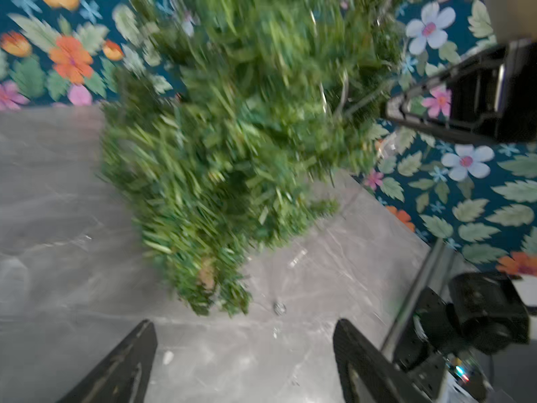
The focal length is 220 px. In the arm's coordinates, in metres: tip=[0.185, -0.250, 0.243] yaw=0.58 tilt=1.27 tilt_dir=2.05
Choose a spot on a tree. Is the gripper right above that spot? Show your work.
Tree: pixel (214, 160)
Going straight down, the gripper lands at: (184, 401)
Offset right in the image ≈ -0.028 m, ignoring height (the point only appears right of the landing spot because of the viewpoint)
Offset up in the image ≈ 0.082 m
Image right, in the arm's axes = (cos(yaw), sin(yaw)) = (cos(0.58), sin(0.58)) = (0.836, 0.548)
Image up, in the arm's axes = (-sin(yaw), cos(yaw)) = (-0.548, 0.836)
Move = offset right * image right + offset up * image up = -0.028 * (0.836, 0.548) + 0.082 * (-0.548, 0.836) = (-0.068, 0.053) m
New position = tip + move = (0.185, -0.250) + (-0.068, 0.053) = (0.117, -0.197) m
Length of the move = sqrt((-0.068)^2 + 0.053^2) = 0.086 m
Lined up (within 0.02 m)? 0.086 >= 0.02, so no
